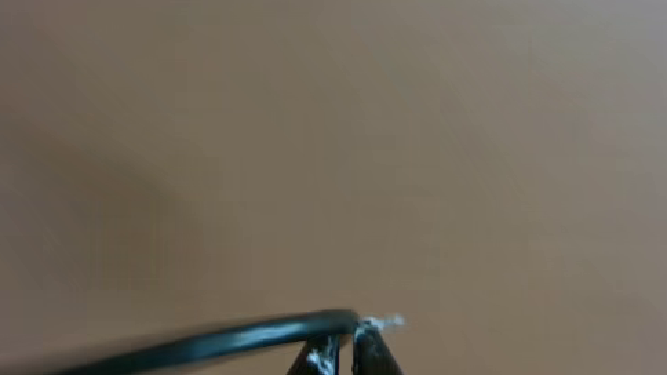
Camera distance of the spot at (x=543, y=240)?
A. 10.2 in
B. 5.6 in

A

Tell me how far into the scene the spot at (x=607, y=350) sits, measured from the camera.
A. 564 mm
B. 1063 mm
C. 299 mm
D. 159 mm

C

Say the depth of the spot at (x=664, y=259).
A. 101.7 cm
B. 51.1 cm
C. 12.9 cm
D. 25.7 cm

D

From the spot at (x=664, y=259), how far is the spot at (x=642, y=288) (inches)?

1.0 in

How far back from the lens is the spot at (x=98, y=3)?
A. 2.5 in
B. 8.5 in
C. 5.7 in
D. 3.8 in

B

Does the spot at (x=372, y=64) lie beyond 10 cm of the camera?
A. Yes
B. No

A

